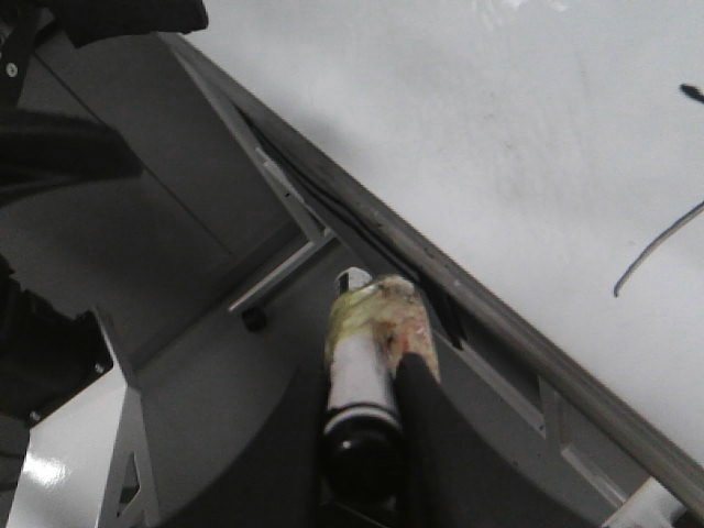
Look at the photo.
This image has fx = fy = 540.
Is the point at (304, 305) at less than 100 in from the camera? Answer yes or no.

yes

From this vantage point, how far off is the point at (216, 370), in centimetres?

138.1 cm

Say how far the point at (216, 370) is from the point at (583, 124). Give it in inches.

50.3 in

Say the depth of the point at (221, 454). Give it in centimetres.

124.7 cm

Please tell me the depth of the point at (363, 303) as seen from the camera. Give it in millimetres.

136 mm

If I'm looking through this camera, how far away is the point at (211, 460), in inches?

49.2 in

